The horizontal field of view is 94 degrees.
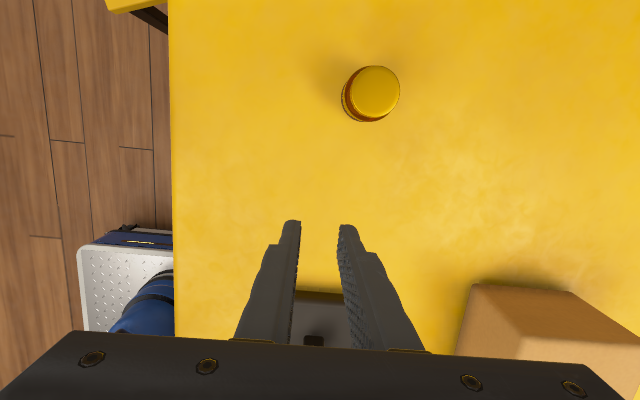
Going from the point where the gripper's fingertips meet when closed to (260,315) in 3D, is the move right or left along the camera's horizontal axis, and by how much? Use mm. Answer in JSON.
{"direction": "left", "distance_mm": 19}

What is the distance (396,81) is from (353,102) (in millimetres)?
54

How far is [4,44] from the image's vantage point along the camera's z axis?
1058 millimetres

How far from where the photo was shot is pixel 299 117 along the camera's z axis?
442mm

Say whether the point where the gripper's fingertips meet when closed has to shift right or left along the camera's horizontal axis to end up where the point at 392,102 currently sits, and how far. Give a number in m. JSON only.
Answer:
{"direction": "right", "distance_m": 0.086}

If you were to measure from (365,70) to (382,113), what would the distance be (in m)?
0.052

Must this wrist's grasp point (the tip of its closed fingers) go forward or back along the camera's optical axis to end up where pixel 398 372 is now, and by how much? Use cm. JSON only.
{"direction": "back", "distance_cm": 13.9}

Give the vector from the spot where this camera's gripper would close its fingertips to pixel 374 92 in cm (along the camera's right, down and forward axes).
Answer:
(6.4, -15.2, 14.3)

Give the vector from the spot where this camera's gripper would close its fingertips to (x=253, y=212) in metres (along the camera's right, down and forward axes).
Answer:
(-0.106, -0.007, 0.272)

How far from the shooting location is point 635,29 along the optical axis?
419 mm

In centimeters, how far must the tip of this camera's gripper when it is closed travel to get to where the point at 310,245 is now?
29.2

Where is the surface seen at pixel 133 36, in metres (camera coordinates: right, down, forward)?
(-0.660, -0.578, 1.058)

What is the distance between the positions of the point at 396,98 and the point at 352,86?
0.177 ft

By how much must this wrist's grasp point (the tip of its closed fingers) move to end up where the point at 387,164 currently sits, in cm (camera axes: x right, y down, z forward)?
(10.5, -8.1, 25.5)

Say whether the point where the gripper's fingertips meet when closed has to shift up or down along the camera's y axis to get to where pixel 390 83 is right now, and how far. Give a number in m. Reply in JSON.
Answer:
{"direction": "up", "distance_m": 0.162}

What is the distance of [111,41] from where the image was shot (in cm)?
106.1

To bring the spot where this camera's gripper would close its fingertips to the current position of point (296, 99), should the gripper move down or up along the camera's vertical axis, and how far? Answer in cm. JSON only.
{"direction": "up", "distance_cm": 17.3}

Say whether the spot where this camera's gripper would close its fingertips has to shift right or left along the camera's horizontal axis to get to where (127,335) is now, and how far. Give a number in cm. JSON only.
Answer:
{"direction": "left", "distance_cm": 4.5}

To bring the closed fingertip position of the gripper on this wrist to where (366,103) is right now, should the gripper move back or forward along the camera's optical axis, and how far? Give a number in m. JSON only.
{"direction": "forward", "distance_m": 0.146}

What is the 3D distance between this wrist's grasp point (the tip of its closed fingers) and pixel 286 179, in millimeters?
270
